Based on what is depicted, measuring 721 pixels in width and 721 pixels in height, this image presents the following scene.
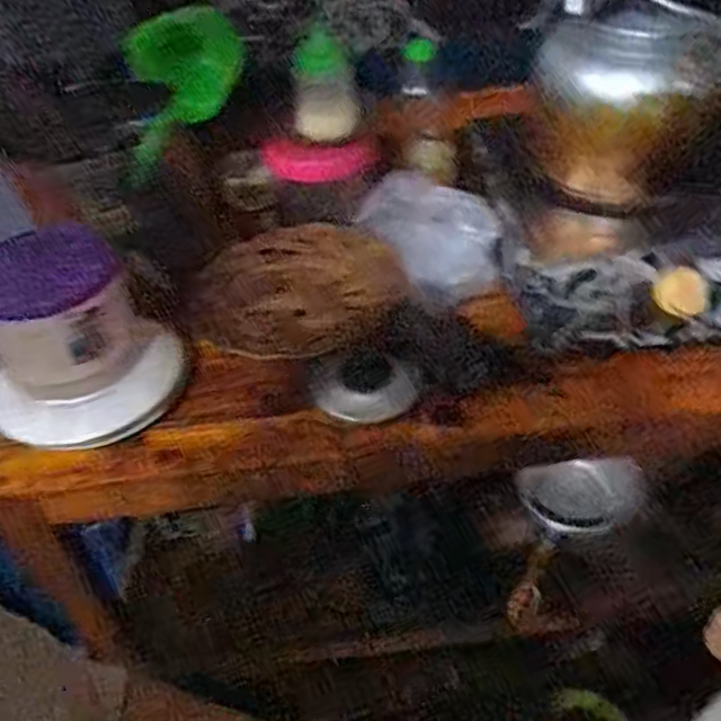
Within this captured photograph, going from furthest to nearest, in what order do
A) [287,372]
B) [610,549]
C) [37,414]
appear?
[610,549]
[287,372]
[37,414]

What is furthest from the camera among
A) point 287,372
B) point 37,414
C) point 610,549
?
point 610,549

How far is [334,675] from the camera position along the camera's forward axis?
3.567 feet

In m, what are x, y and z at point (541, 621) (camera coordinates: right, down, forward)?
(0.266, 0.384, 1.056)

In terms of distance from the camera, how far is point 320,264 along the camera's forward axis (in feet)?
2.94

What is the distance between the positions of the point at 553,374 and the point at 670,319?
0.435 ft

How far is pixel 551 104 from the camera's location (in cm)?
80.3

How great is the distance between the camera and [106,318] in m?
0.68

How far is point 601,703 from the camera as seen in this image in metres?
1.05

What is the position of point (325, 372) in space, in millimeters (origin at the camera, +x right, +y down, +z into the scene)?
(-40, 13, 800)

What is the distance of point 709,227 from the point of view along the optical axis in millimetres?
777

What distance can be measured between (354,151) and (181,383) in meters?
0.36

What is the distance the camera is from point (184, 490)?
75.4cm

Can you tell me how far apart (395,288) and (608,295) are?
10.16 inches

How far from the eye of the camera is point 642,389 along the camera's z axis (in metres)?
0.77

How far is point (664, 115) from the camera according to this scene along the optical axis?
73.4 cm

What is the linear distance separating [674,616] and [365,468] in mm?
583

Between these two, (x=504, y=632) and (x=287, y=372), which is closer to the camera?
(x=287, y=372)

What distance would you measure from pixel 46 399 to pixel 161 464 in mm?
131

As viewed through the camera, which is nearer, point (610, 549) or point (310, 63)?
point (310, 63)

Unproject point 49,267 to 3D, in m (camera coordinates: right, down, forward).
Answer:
(-0.296, -0.088, 0.682)

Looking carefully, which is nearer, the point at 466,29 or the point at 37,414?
the point at 37,414

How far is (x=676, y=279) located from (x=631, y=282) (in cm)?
4.7
